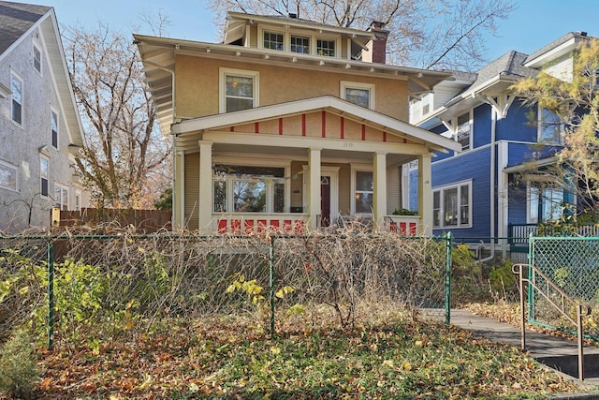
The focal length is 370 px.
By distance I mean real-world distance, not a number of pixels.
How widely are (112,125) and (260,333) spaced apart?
24.5 metres

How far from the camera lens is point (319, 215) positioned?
31.9 ft

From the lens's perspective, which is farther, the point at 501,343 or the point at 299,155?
the point at 299,155

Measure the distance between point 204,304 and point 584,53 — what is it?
36.4ft

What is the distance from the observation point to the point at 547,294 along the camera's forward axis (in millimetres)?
6234

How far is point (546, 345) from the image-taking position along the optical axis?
5.48 meters

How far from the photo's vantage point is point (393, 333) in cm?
546

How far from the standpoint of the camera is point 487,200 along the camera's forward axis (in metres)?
14.3

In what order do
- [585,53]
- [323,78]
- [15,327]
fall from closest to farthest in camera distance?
[15,327] < [585,53] < [323,78]

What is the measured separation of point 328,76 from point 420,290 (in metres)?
8.43

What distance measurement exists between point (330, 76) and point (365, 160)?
3.00 metres

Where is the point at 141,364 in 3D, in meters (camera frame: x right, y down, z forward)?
(-1.88, 1.96, 4.45)

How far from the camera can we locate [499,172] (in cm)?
1350

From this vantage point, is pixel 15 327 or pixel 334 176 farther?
pixel 334 176

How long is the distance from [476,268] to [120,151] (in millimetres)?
25187

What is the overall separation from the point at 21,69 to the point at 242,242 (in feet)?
41.8

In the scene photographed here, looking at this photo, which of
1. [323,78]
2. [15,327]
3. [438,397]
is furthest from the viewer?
[323,78]

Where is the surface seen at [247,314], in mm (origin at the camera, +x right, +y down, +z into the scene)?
(-759, 1669, 5465)

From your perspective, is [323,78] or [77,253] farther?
[323,78]

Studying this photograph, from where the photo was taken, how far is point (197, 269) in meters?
5.25

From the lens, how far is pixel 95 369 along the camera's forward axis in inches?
169

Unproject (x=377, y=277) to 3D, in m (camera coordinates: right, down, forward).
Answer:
(1.18, 1.18, 5.66)

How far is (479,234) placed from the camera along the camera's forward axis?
47.9 feet
